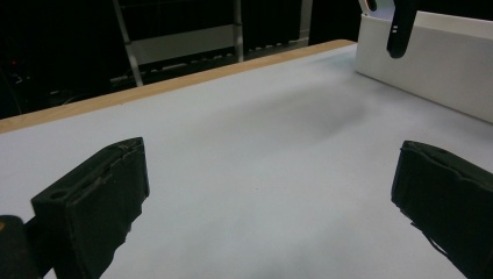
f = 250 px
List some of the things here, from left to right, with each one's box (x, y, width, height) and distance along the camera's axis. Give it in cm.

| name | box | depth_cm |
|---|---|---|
| black plastic part | [30, 138, 119, 141] | 7.0 |
| gray metal ladder | [113, 0, 131, 86] | 157.4 |
| white box | [356, 12, 137, 111] | 32.5 |
| black plastic part | [387, 0, 33, 58] | 20.3 |
| black plastic part | [392, 141, 101, 138] | 8.2 |

